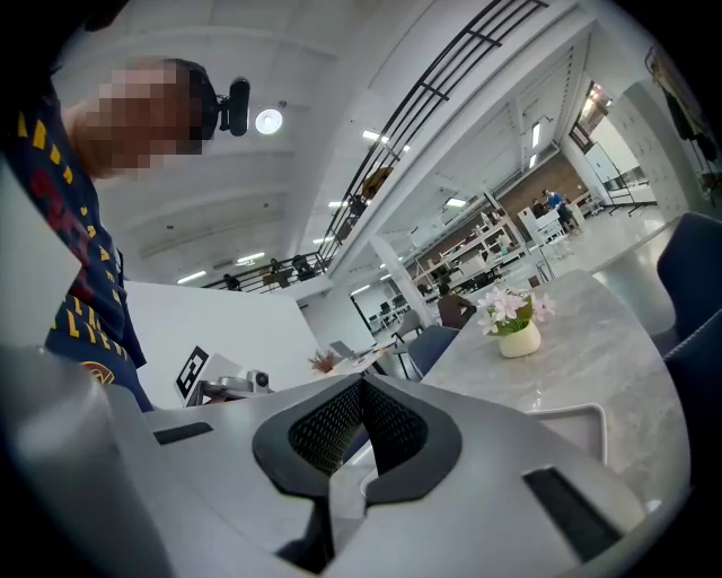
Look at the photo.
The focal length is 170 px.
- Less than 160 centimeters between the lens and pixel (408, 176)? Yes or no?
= No.
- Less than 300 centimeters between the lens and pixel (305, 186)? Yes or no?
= No.
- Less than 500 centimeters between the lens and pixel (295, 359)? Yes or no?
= Yes.
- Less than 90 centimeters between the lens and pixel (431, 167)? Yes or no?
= No.
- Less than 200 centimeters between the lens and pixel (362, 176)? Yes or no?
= No.
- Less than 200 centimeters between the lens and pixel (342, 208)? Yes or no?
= No.
